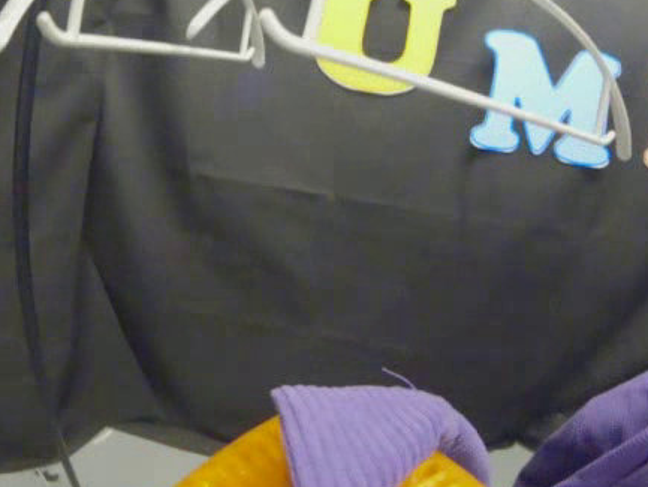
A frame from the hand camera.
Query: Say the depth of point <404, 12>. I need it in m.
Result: 1.047
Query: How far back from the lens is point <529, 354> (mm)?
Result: 1183
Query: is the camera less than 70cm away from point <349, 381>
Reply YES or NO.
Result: NO.
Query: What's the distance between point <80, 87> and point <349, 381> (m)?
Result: 1.093
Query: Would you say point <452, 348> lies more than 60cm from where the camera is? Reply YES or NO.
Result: YES.
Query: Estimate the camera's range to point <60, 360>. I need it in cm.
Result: 111.9
